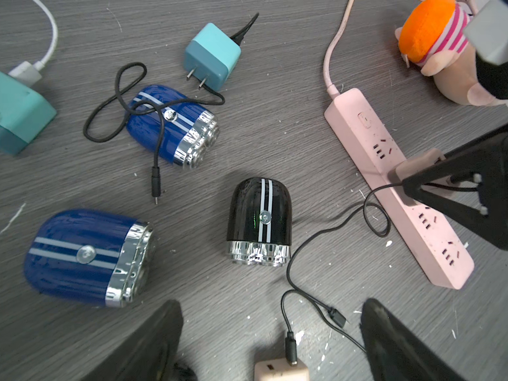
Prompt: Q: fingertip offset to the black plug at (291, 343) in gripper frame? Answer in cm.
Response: Right 2 cm, down 10 cm and forward 5 cm

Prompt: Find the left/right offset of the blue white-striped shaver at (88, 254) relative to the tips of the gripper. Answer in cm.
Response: Left 11 cm

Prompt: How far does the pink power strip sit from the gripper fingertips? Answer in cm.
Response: Roughly 22 cm

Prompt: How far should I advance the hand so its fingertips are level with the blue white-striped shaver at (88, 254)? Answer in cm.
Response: Roughly 4 cm

